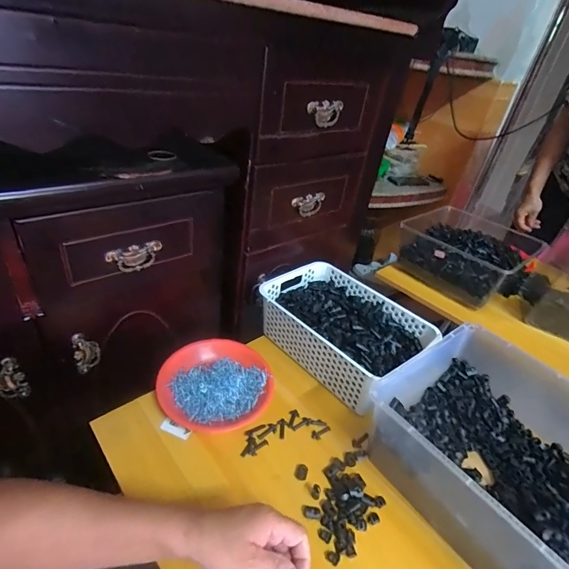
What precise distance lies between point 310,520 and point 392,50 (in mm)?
777

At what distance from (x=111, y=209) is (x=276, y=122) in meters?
0.29

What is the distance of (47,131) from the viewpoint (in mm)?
399

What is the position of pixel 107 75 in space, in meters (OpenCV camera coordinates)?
(-0.203, -0.239, 0.399)

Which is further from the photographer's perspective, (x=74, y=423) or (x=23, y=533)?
(x=74, y=423)

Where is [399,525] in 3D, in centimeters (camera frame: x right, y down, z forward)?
(15.2, 32.1, 48.9)

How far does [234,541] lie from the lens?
355 mm

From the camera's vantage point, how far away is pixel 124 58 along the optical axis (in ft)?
1.30

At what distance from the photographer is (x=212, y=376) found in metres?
0.61

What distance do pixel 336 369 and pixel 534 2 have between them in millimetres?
1473

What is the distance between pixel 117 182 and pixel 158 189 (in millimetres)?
63

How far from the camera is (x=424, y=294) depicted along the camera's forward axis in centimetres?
100.2

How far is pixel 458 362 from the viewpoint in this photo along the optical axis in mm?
665

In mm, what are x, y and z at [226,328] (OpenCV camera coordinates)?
(-131, 97, 792)

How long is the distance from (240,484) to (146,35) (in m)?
0.58

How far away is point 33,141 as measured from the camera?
389 mm

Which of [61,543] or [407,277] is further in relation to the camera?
[407,277]

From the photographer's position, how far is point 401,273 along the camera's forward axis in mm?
1029

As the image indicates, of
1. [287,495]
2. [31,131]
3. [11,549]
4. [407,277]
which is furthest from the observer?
[407,277]

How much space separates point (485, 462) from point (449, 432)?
0.06m

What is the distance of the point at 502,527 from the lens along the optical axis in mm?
425

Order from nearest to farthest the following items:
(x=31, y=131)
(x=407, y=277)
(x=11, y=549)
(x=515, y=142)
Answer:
1. (x=11, y=549)
2. (x=31, y=131)
3. (x=407, y=277)
4. (x=515, y=142)

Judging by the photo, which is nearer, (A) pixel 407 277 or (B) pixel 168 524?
(B) pixel 168 524
